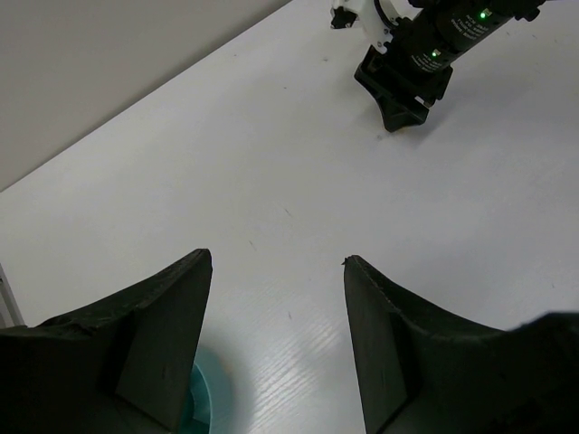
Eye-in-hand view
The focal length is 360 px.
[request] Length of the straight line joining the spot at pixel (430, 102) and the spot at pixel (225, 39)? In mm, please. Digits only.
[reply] 373
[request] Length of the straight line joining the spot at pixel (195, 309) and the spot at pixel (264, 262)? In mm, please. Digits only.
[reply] 330
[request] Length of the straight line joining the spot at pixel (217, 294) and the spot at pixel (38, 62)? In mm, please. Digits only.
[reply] 372
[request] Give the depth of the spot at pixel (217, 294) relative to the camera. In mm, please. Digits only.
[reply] 450
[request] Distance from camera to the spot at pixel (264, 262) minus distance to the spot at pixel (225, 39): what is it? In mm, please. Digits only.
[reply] -141
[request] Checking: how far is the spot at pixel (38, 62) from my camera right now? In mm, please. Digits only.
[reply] 447
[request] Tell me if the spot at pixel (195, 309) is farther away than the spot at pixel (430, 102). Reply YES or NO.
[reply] NO
